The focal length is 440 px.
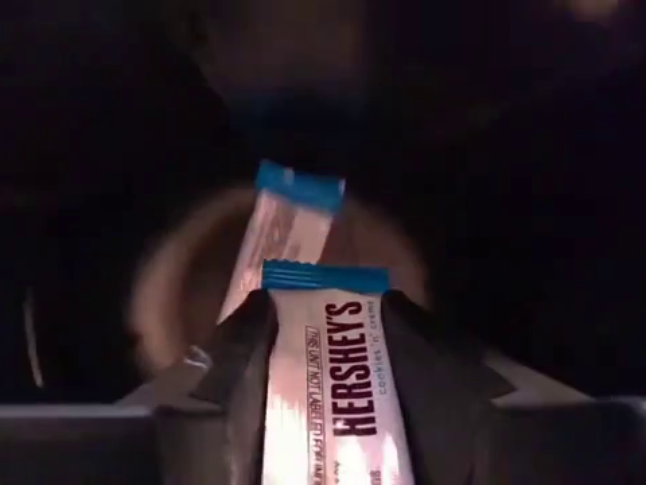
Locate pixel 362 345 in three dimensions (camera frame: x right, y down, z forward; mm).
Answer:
(8, 21, 89)

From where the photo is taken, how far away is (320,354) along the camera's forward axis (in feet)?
0.283

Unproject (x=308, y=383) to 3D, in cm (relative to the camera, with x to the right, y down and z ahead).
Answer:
(-0.3, 2.6, 8.2)

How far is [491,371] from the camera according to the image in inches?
2.70

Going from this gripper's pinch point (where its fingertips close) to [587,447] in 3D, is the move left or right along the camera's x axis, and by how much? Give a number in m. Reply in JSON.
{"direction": "right", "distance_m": 0.024}

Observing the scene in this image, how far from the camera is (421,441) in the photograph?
0.271 feet

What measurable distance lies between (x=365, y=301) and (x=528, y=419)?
0.150ft

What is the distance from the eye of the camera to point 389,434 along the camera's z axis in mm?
78

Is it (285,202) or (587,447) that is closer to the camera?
(587,447)

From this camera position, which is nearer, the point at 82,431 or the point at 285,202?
the point at 82,431

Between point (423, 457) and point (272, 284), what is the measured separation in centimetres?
4.5

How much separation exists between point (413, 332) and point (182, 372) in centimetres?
4.3

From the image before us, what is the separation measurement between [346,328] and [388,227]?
0.103m

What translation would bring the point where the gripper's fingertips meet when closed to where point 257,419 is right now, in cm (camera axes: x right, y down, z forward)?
(-1.5, 1.3, -3.1)

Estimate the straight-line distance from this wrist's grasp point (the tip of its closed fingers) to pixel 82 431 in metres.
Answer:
0.080

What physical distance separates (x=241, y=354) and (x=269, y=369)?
1.3 centimetres

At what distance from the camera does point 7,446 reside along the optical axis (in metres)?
0.032

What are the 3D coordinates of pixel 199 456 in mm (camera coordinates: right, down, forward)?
(-13, 22, 45)

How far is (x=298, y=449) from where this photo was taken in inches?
2.91

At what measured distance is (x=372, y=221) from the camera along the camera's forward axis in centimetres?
18.8

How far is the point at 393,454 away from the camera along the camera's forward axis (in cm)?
7.7

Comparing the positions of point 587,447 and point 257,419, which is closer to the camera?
point 587,447

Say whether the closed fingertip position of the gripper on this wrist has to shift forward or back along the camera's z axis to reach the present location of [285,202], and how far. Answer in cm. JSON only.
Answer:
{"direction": "forward", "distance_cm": 4.8}

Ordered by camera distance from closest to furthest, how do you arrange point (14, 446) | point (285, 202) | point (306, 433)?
point (14, 446) → point (306, 433) → point (285, 202)

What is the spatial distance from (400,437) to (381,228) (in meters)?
0.118

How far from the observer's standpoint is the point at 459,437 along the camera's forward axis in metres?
0.069

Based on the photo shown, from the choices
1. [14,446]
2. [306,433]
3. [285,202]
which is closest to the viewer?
[14,446]
